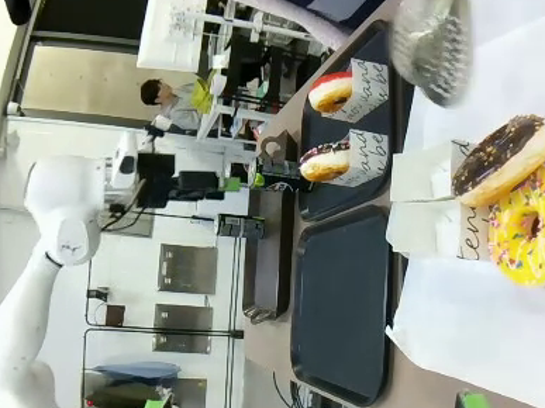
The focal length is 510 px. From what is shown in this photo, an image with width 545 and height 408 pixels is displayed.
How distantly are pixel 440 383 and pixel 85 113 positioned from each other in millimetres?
3467

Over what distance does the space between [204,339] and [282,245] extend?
2.475 m

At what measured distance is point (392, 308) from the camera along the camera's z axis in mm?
572

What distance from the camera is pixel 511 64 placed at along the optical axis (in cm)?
41.2

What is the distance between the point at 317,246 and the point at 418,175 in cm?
34.7

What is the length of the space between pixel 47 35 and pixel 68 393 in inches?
99.87

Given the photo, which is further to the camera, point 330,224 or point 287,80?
point 287,80

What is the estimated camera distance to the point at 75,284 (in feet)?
10.433

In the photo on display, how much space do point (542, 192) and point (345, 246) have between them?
1.269ft

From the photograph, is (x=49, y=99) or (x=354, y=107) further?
(x=49, y=99)

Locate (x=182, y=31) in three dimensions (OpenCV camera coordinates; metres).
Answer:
(-0.455, -0.878, 2.484)

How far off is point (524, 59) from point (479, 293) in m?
0.208

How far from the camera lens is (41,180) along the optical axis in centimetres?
69.8

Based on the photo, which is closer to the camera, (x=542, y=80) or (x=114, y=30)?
(x=542, y=80)

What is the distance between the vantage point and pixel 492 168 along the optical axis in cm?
35.0

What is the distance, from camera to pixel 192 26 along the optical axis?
97.87 inches

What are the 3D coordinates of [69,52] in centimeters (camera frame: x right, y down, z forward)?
(-148.7, -114.3, 350.0)

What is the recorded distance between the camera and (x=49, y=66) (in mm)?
3474

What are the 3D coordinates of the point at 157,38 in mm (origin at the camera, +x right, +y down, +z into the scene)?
(-577, -838, 2457)

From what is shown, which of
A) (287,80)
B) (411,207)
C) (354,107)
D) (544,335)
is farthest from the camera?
(287,80)

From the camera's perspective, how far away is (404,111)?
0.609 meters

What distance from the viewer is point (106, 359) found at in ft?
10.169

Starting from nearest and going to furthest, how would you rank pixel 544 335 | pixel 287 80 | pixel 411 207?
pixel 544 335 < pixel 411 207 < pixel 287 80
